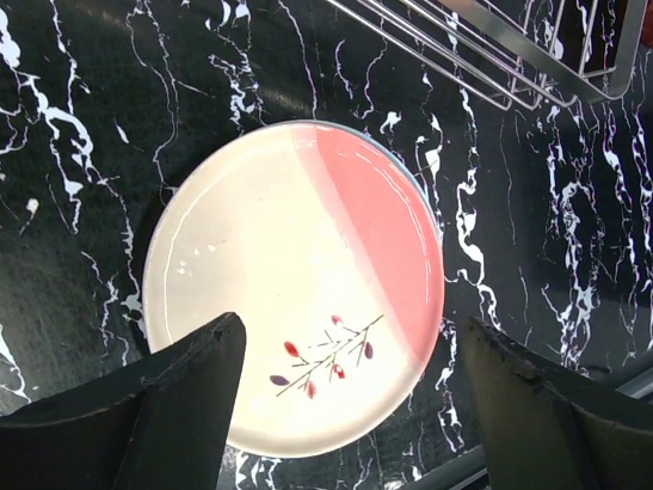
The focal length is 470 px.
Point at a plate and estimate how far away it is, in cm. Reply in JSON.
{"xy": [300, 231], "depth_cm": 29.7}
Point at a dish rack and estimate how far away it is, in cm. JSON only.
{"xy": [524, 42], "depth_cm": 26.6}
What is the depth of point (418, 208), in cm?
34.0
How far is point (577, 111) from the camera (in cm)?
46.0
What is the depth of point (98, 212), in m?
0.255
